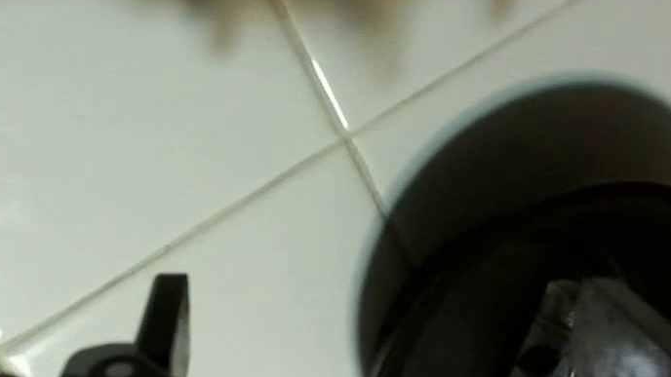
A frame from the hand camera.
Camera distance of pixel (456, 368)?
It's about 0.314 m away.
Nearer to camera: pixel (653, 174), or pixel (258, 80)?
I'd say pixel (258, 80).
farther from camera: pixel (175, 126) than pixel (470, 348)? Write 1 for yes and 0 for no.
0
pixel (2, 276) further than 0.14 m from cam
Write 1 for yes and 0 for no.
1
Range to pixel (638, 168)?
0.335 m.
